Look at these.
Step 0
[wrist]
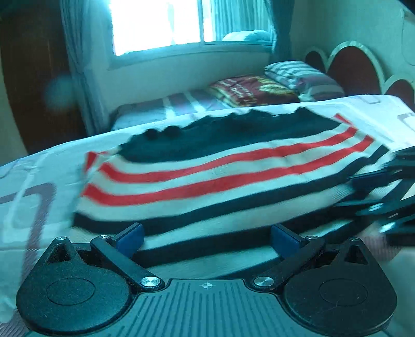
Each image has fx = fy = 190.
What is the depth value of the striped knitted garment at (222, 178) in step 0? 17.7 centimetres.
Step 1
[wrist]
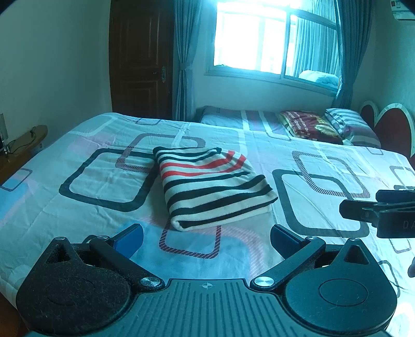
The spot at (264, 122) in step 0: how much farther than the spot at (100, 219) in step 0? 15.2 centimetres.
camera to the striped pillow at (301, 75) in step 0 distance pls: 120.7 centimetres.
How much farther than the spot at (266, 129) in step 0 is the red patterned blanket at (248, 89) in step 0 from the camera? 90.1 centimetres.
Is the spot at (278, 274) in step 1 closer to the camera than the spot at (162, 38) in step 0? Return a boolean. True
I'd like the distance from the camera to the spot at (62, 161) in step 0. 26.1 centimetres.
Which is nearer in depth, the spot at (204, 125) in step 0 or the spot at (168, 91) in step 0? The spot at (204, 125) in step 0.
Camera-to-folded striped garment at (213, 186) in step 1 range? 42.4 centimetres.
